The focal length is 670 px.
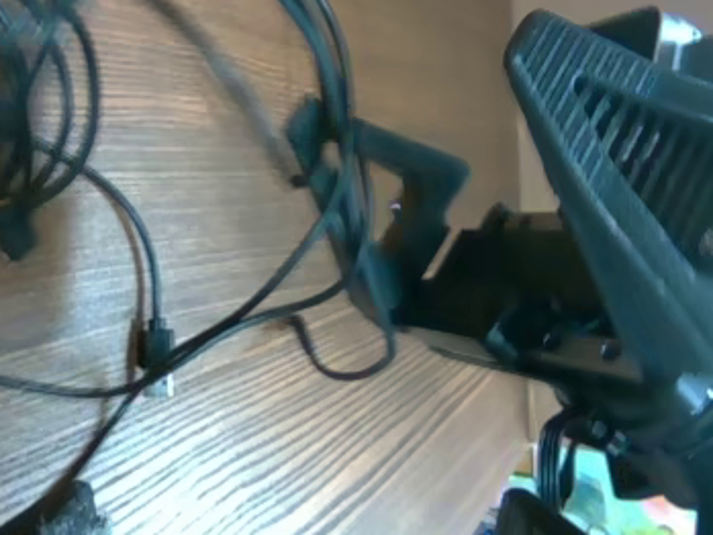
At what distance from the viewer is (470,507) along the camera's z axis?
65.1 cm

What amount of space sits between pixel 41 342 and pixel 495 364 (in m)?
0.16

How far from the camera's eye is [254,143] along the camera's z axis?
0.35 metres

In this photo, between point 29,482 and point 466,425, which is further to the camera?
point 466,425

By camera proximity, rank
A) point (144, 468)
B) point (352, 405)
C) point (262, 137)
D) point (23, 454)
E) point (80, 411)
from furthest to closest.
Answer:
point (352, 405), point (262, 137), point (144, 468), point (80, 411), point (23, 454)

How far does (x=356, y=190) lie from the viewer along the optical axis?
0.757 ft

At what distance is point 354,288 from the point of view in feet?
0.78

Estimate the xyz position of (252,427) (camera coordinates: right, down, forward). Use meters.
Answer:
(-0.056, 0.086, 0.351)

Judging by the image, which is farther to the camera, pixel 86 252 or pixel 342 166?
pixel 86 252

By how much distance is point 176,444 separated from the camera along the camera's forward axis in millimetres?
301

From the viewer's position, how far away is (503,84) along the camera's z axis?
735mm

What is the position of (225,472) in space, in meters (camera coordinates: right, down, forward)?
(-0.067, 0.105, 0.332)

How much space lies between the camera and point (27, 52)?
0.23 m

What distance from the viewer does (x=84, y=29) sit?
10.12 inches

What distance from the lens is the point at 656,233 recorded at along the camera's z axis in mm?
141

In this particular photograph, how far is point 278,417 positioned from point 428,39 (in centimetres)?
34.4

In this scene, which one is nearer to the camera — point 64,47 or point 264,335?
point 64,47

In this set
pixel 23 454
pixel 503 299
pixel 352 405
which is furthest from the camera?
pixel 352 405

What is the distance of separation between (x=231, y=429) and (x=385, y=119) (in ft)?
0.85

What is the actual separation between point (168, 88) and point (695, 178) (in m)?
0.23

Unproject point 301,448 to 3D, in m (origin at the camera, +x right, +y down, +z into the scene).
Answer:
(-0.033, 0.108, 0.391)

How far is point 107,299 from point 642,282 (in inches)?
8.05
